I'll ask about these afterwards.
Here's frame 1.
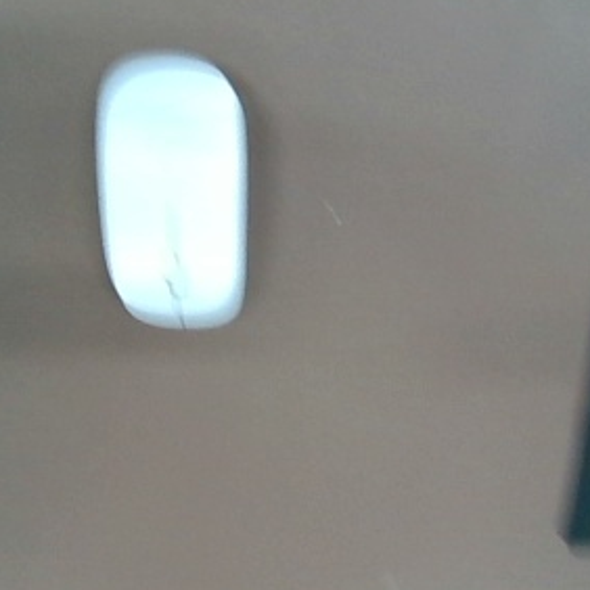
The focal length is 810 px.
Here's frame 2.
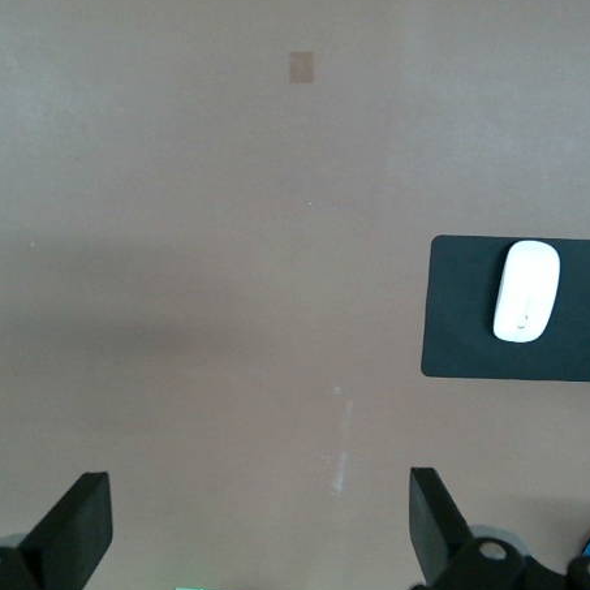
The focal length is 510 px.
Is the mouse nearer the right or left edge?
right
